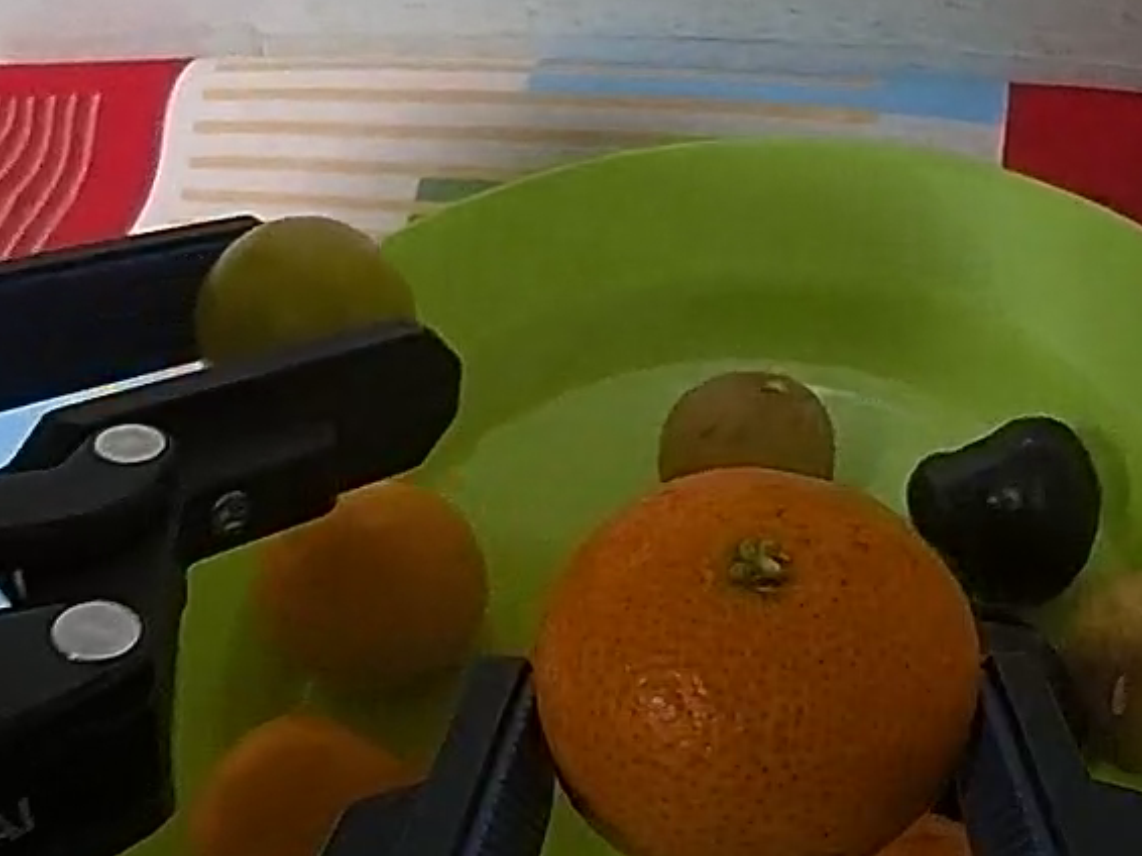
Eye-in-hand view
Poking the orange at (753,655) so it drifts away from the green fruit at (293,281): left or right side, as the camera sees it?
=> Left
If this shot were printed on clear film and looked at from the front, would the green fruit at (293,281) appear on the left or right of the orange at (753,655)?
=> Left
